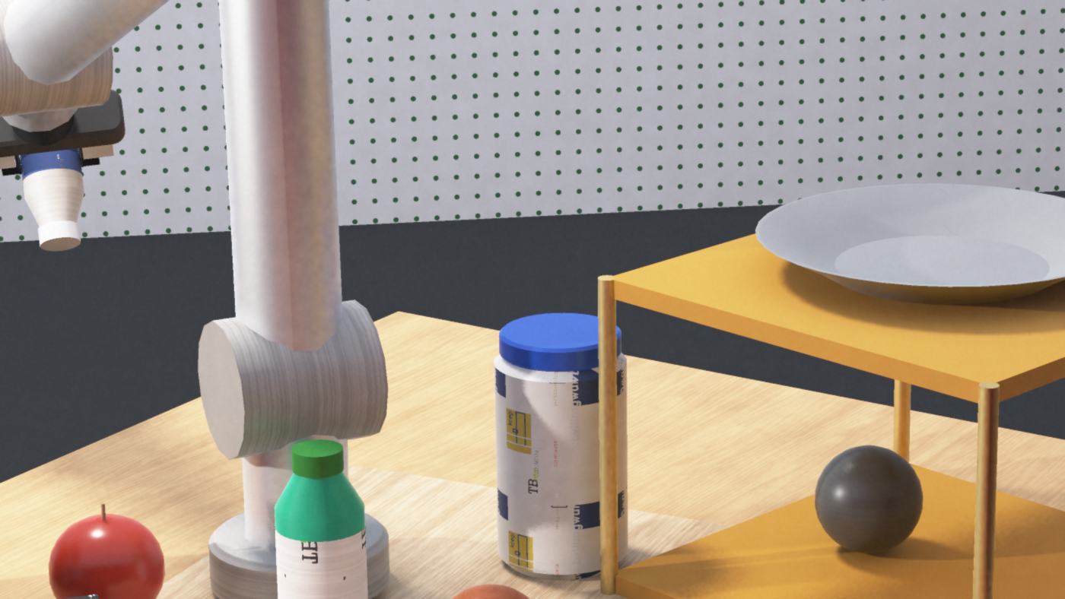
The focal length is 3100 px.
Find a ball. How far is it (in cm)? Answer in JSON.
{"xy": [869, 499], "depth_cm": 187.6}
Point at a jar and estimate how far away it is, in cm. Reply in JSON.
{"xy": [554, 446], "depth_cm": 187.9}
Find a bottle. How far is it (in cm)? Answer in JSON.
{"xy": [320, 527], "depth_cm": 178.4}
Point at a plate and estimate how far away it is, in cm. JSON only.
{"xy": [925, 241], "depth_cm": 188.2}
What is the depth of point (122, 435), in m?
2.182
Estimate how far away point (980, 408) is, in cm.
163.6
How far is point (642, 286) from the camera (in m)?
1.816
